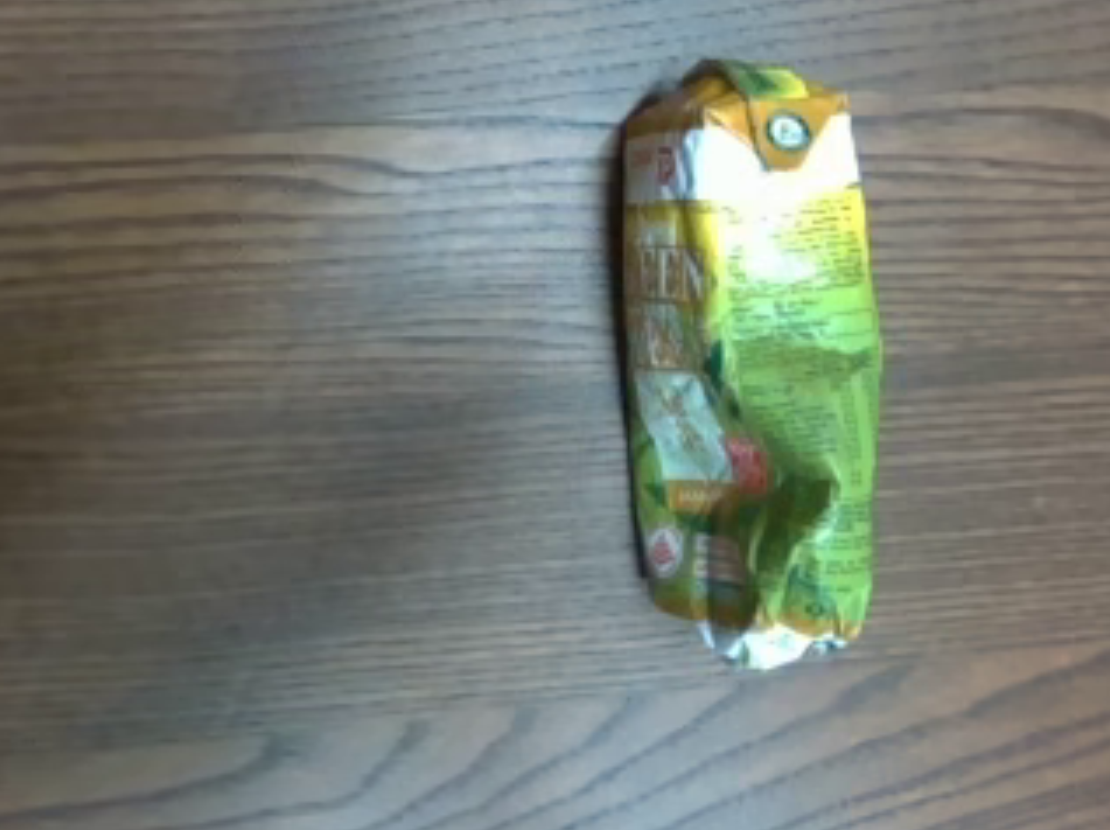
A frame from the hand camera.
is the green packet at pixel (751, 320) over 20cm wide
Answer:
no
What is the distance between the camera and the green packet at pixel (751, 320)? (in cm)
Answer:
approximately 25.8cm
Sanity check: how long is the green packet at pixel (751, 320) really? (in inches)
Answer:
approximately 5.6in
